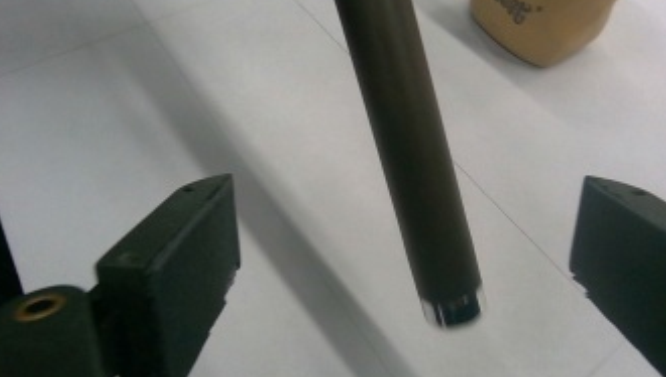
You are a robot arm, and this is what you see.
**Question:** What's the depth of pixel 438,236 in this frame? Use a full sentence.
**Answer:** Pixel 438,236 sits 0.113 metres from the camera.

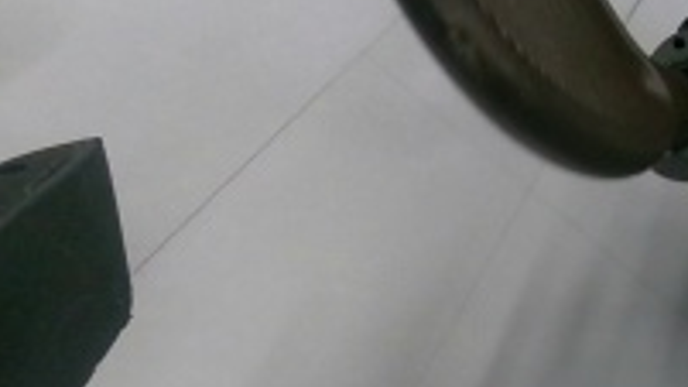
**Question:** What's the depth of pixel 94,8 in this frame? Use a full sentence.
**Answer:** Pixel 94,8 sits 0.279 metres from the camera.

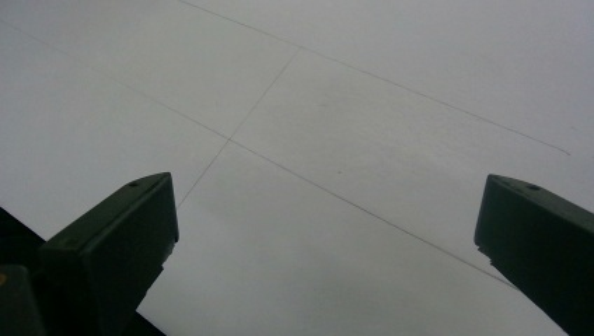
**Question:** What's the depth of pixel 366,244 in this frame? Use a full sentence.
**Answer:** Pixel 366,244 sits 0.169 metres from the camera.

